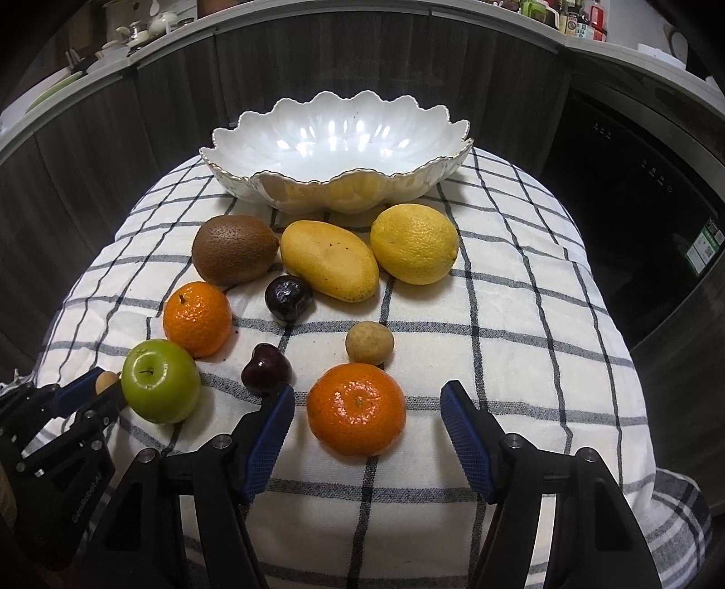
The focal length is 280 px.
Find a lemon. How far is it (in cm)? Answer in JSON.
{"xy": [413, 242], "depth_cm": 16.3}
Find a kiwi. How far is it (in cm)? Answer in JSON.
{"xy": [235, 248], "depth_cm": 16.5}
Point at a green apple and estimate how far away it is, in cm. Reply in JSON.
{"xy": [159, 375], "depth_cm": 10.8}
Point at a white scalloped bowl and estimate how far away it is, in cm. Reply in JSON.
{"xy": [361, 152], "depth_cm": 32.1}
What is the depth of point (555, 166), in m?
0.586
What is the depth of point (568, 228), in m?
0.259
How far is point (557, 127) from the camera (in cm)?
52.6
